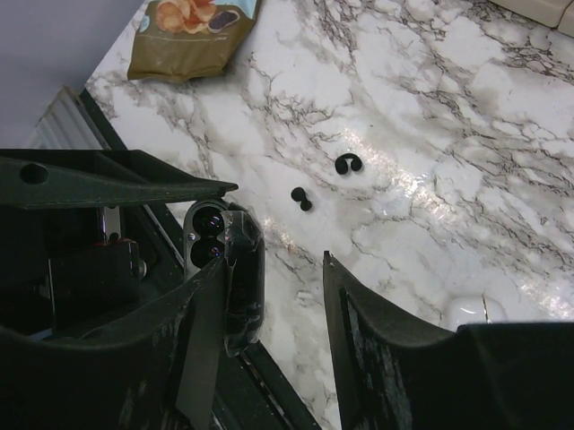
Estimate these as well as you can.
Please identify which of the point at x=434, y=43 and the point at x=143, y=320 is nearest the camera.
point at x=143, y=320

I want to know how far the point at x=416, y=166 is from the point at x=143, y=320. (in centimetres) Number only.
30.8

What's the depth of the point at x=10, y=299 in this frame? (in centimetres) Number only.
16.8

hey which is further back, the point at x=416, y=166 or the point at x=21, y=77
point at x=21, y=77

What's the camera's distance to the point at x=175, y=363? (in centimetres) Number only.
7.8

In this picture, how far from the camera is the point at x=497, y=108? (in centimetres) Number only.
31.5

